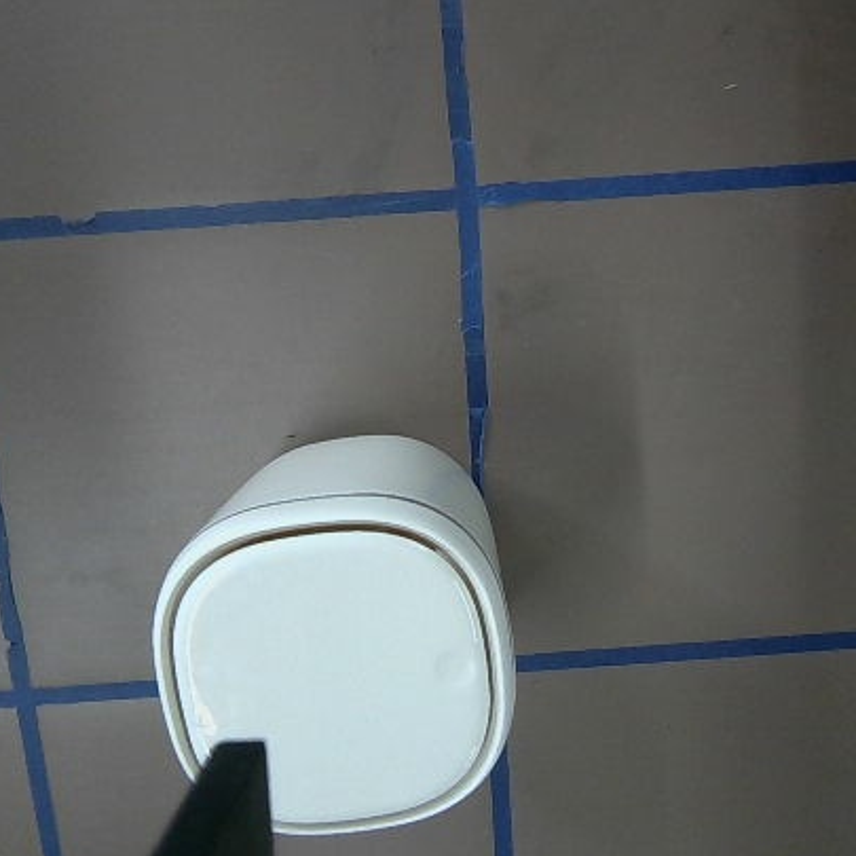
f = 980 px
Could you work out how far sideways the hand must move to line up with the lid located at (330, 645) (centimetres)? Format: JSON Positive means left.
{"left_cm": 6.9}
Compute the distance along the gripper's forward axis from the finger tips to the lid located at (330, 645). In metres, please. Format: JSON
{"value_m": 0.186}
